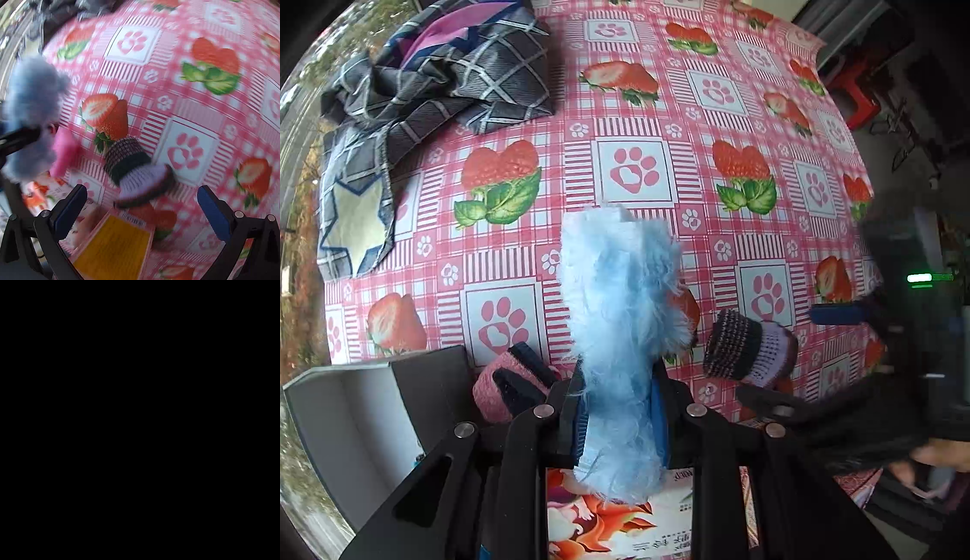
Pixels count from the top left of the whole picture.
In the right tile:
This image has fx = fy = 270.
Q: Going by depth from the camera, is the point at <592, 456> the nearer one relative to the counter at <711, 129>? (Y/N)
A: Y.
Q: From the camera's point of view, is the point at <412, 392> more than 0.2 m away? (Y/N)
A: N.
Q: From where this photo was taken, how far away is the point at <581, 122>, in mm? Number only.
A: 215
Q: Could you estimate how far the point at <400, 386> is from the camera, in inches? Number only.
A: 3.9
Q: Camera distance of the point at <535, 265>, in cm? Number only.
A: 20.6
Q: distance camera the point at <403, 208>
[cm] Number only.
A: 18.7
